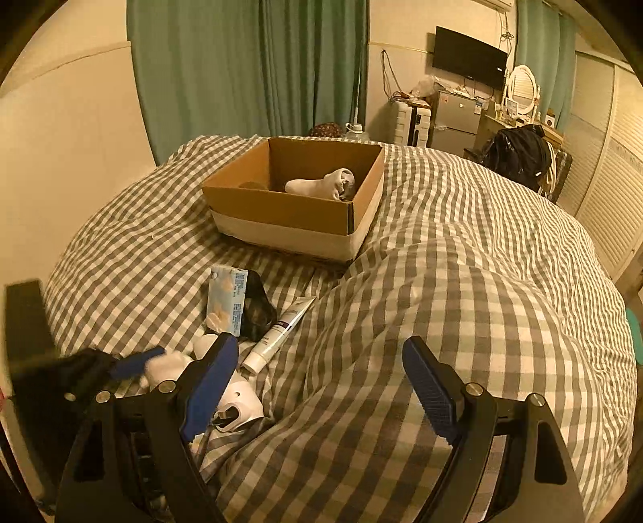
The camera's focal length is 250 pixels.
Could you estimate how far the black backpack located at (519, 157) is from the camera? around 36.7 inches
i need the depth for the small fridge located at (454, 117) around 57.5 inches
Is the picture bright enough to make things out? Yes, the room is well lit and most things are easy to make out.
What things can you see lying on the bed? There is an open cardboard box with a rolled white cloth in it, a white tube, a pale blue packet, a black item and some white objects partly behind the gripper.
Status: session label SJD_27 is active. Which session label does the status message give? The session label is SJD_27.
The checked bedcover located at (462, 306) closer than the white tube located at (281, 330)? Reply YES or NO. YES
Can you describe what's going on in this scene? A gripper is held over a bed with a checked cover, where an open box and a few small items are lying. Behind the bed is a room with curtains, a wall-mounted screen and some furniture.
